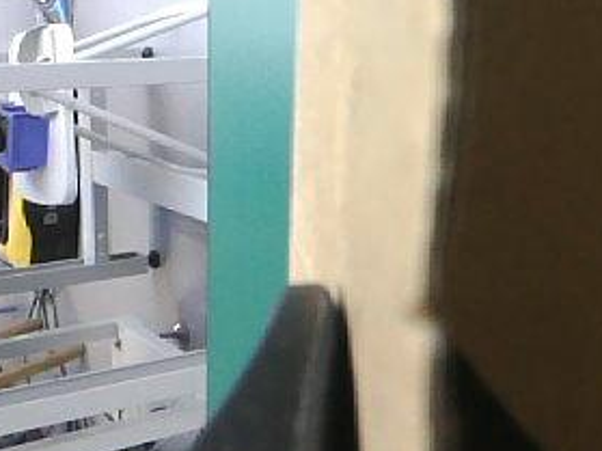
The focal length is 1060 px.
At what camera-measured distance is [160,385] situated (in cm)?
203.6

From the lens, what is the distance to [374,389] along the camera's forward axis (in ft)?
0.322

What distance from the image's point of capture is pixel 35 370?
2.974 m

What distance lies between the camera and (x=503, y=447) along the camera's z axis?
0.084 m

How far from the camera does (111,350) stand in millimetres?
2954

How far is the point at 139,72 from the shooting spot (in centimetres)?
216.6

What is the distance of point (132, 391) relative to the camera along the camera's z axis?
1995 mm

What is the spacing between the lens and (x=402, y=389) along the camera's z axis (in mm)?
93
